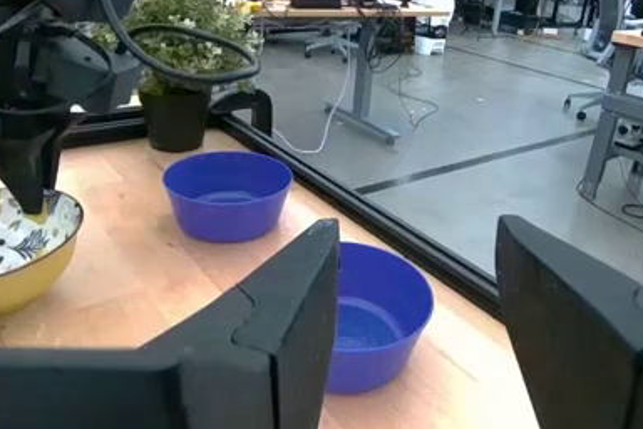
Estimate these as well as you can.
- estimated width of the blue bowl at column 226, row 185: 102 mm
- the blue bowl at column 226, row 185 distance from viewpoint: 562 mm
